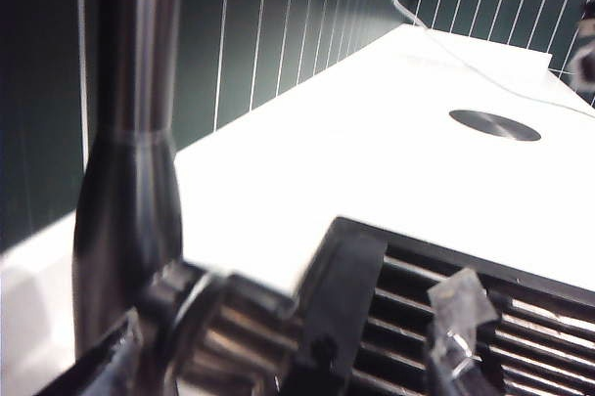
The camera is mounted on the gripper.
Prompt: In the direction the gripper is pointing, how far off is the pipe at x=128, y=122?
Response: approx. 71 mm

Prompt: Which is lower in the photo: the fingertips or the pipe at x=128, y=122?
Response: the fingertips

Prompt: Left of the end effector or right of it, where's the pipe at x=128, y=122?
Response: left

